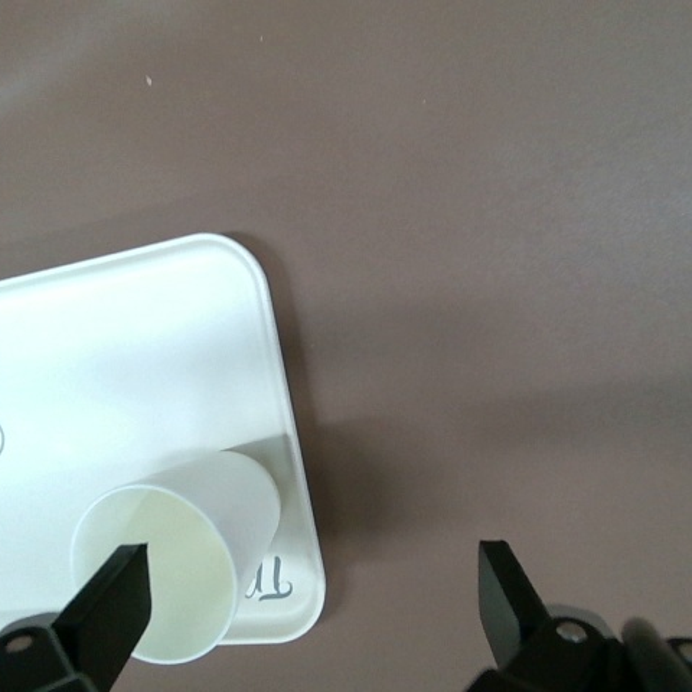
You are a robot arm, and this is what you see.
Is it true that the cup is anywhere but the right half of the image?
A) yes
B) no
A
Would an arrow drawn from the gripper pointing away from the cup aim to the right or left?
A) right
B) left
A
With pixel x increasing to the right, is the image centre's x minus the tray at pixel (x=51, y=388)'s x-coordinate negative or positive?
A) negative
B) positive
B
